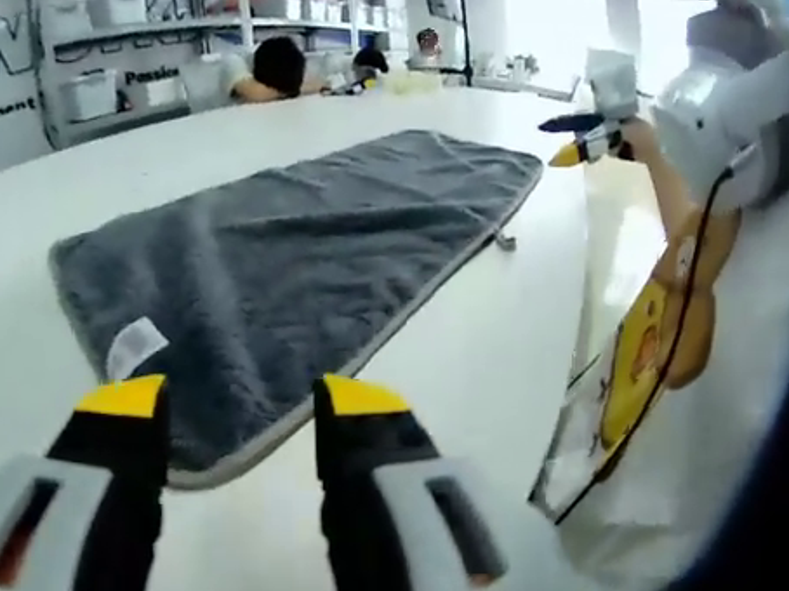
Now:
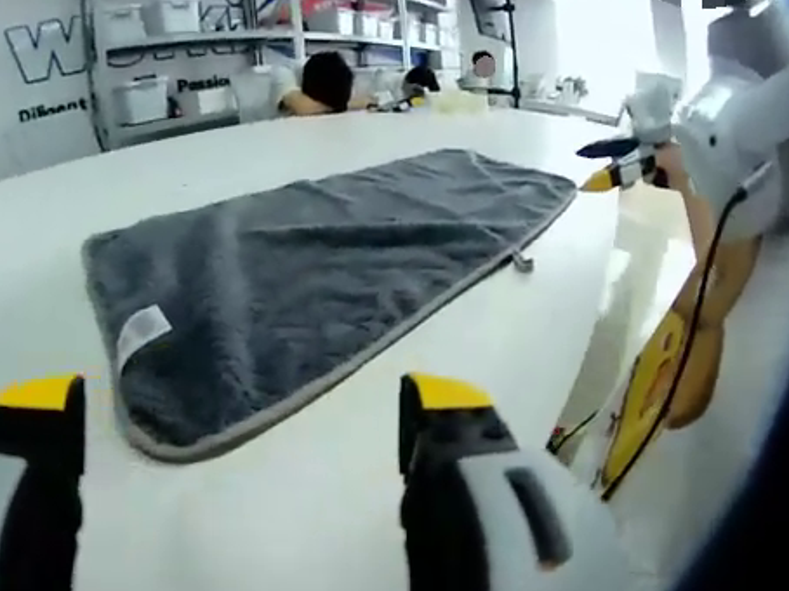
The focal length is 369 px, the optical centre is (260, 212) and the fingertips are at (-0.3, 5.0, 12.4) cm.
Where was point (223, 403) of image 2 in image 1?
[236, 418]
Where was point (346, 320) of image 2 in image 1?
[344, 313]
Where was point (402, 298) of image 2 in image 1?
[395, 285]
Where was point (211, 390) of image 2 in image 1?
[220, 404]
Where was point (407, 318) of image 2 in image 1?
[405, 306]
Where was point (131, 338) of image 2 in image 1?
[124, 356]
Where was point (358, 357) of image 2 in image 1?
[365, 350]
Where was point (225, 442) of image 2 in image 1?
[245, 460]
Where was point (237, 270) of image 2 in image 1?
[219, 268]
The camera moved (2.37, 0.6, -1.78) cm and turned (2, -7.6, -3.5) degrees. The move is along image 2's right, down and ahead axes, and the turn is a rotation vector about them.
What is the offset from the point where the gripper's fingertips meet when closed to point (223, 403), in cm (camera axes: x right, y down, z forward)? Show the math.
In image 1: (236, 418)
Lens distortion: large, but it has little effect on this depth
Corrected for the turn = (236, 418) rotated by (-2, 7.6, 3.5) degrees = (272, 434)
Parallax in x = 272 − 223 = 49 px
Pixels from centre = 272 − 260 = 12 px
Depth = (focal length × move right − pixels from centre × move ahead) ÷ parallax = (369 × 2.37 − 12 × (-1.78)) ÷ 49 = (874.53 − (-21.36)) ÷ 49 = 895.89 ÷ 49 = 18.3 cm
Right of the camera ≈ -2.0 cm
Down from the camera ≈ 10.6 cm
From the fingertips = (right, down, depth) − fingertips = (-2.0, 10.6, 18.3) − (-0.3, 5.0, 12.4) = (-1.7, 5.6, 5.9) cm
Between the fingers? no
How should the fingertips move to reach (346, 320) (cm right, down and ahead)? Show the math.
In image 1: (344, 313)
Lens distortion: small
Corrected for the turn = (344, 313) rotated by (-2, 7.6, 3.5) degrees = (391, 338)
Parallax in x = 391 − 346 = 45 px
Pixels from centre = 391 − 260 = 131 px
Depth = (focal length × move right − pixels from centre × move ahead) ÷ parallax = (369 × 2.37 − 131 × (-1.78)) ÷ 45 = (874.53 − (-233.18)) ÷ 45 = 1107.71 ÷ 45 = 24.6 cm
Right of the camera ≈ 6.1 cm
Down from the camera ≈ 7.7 cm
From the fingertips = (right, down, depth) − fingertips = (6.1, 7.7, 24.6) − (-0.3, 5.0, 12.4) = (6.4, 2.7, 12.2) cm
Between the fingers? no
